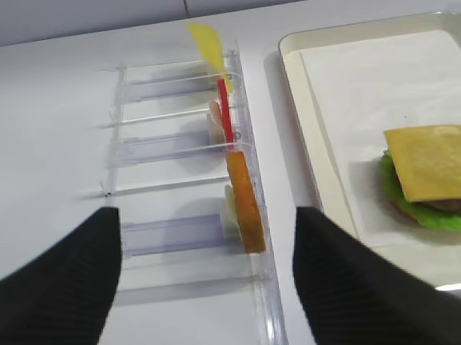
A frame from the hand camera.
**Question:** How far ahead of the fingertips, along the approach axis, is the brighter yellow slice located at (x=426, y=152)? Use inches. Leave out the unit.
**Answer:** 9.7

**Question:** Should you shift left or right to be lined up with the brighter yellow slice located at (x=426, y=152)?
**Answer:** right

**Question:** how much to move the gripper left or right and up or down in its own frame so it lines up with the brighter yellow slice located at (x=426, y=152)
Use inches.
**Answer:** right 8.4, down 3.0

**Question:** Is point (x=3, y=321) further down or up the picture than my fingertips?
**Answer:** down

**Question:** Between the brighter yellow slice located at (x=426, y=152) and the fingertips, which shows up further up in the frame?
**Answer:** the brighter yellow slice located at (x=426, y=152)

